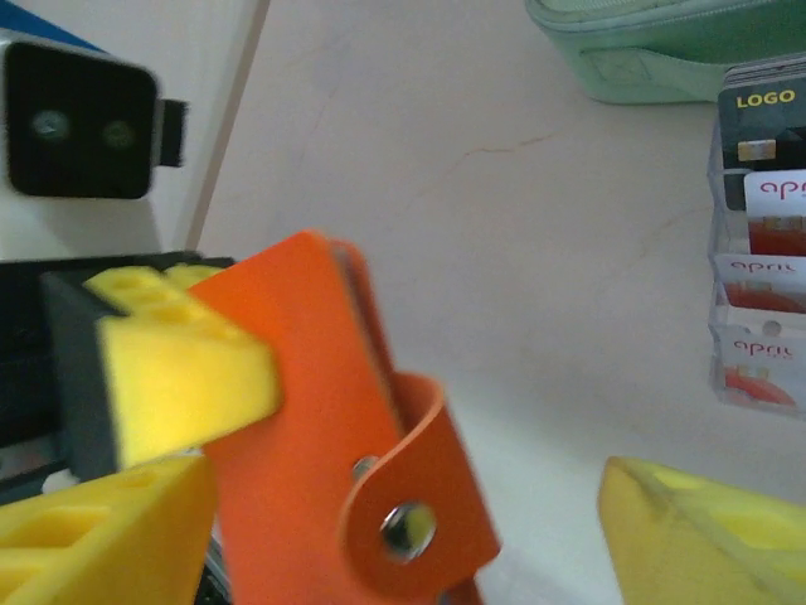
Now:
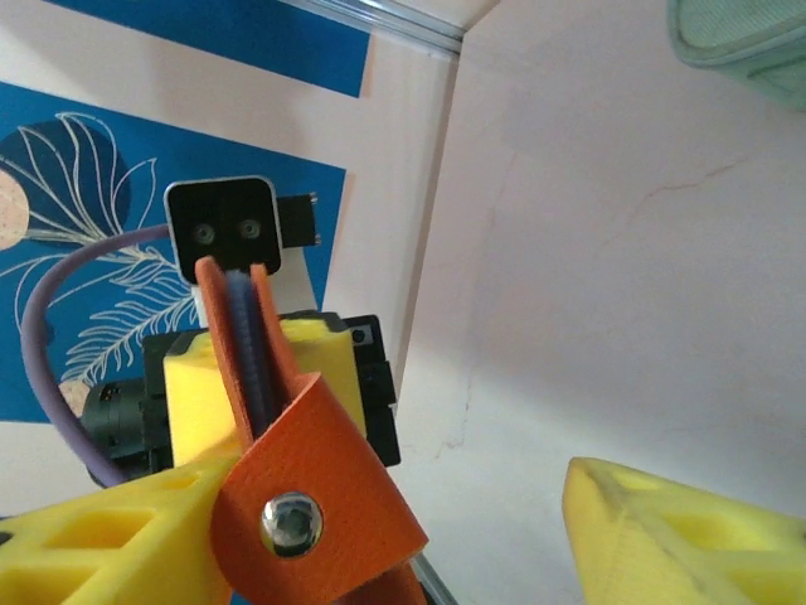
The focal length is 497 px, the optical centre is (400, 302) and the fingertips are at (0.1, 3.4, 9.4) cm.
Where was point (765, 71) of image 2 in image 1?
[594, 50]
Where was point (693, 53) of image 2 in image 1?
[545, 14]
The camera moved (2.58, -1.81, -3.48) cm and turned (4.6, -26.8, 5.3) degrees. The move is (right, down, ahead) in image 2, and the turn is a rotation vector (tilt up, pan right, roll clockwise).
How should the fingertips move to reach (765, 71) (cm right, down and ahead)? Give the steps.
In image 1: (594, 50)
Lens distortion: small
Without the rotation = (594, 50) rotated by (-4.6, 26.8, -5.3) degrees = (896, -16)
Disparity in x = 896 - 765 = 131 px
Pixels from centre = 896 - 400 = 496 px
Depth = (focal length × move right - pixels from centre × move ahead) / disparity = (497 × 2.58 - 496 × (-3.48)) / 131 = (1282.26 - (-1726.08)) / 131 = 3008.34 / 131 = 23.0 cm
Right of the camera ≈ 17.1 cm
Down from the camera ≈ -10.8 cm
From the fingertips = (right, down, depth) - fingertips = (17.1, -10.8, 23.0) - (0.1, 3.4, 9.4) = (17.0, -14.2, 13.6) cm
Between the fingers? no
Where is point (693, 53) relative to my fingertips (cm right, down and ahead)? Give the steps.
In image 1: (545, 14)
Lens distortion: small
Without the rotation = (545, 14) rotated by (-4.6, 26.8, -5.3) degrees = (809, -33)
Disparity in x = 809 - 693 = 116 px
Pixels from centre = 809 - 400 = 409 px
Depth = (focal length × move right - pixels from centre × move ahead) / disparity = (497 × 2.58 - 409 × (-3.48)) / 116 = (1282.26 - (-1423.32)) / 116 = 2705.58 / 116 = 23.3 cm
Right of the camera ≈ 13.9 cm
Down from the camera ≈ -11.8 cm
From the fingertips = (right, down, depth) - fingertips = (13.9, -11.8, 23.3) - (0.1, 3.4, 9.4) = (13.8, -15.2, 13.9) cm
Between the fingers? no
